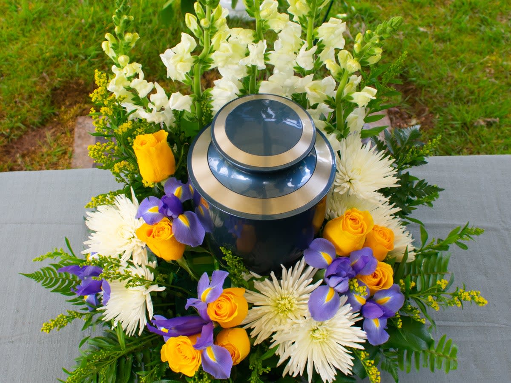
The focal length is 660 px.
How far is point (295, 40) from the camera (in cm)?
79.7
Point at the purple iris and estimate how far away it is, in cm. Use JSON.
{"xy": [334, 275], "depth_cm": 74.9}
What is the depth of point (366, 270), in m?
0.746
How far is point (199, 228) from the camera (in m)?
0.764
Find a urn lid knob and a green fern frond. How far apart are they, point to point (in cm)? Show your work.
Urn lid knob: at (263, 132), depth ≈ 71.6 cm
Green fern frond: at (431, 357), depth ≈ 76.5 cm
Difference in the image plane ≈ 32.1 cm
Depth difference = 76.5 - 71.6 = 4.9 cm
Total distance = √(difference in the image plane² + depth difference²) = √(32.1² + 4.9²) = 32.5 cm
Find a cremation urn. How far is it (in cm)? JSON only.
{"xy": [261, 180], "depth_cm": 70.9}
